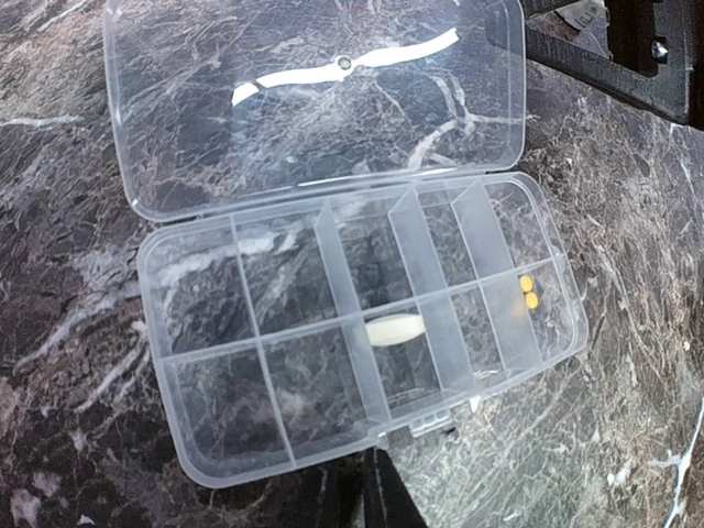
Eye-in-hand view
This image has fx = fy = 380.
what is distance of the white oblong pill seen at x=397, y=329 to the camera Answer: 10.9cm
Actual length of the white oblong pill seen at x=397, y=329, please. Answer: 1.7cm
